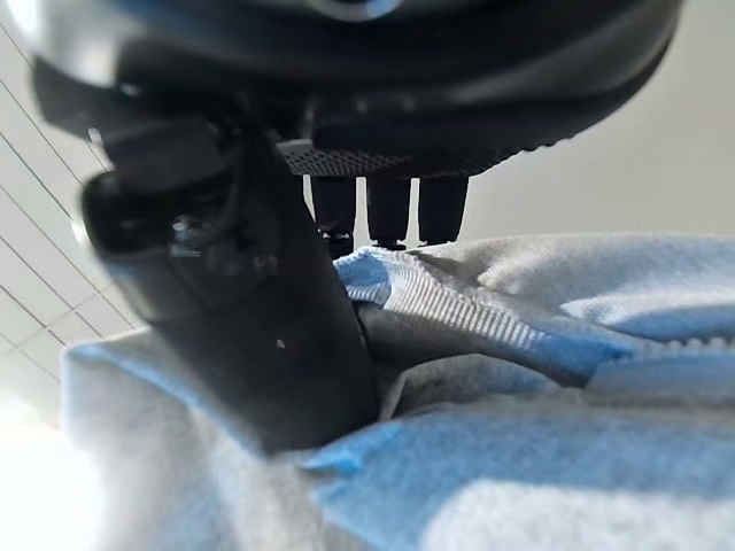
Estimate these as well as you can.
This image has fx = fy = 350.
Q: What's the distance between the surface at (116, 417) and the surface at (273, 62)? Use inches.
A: About 3.3 inches.
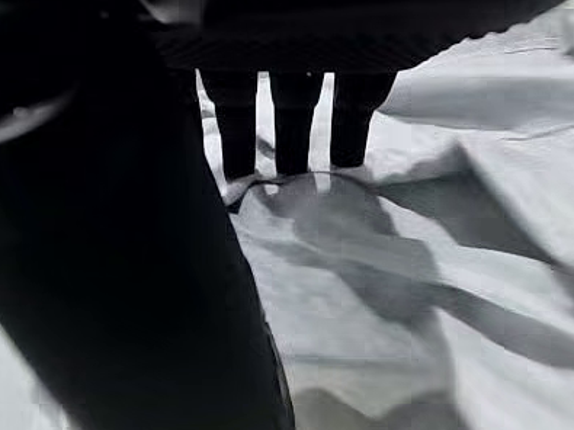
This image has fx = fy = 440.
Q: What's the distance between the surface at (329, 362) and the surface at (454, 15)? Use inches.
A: About 4.1 inches.
